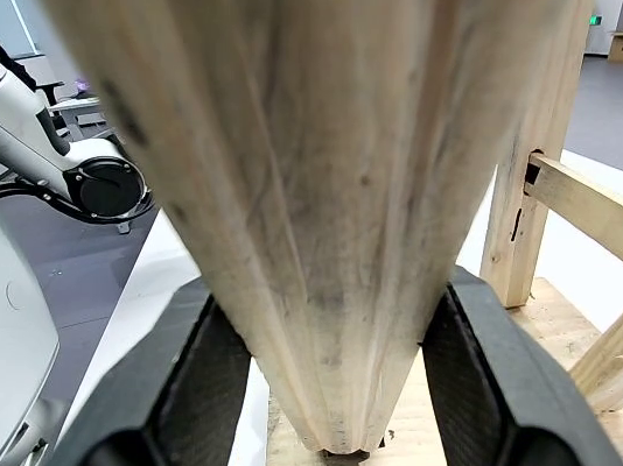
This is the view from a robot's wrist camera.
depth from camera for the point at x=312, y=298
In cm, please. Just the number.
6.2
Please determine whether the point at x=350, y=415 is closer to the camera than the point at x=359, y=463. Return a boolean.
True
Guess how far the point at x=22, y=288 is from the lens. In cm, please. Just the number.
27.7
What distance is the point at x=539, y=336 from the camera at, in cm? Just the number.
24.0
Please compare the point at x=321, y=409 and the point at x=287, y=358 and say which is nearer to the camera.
point at x=287, y=358
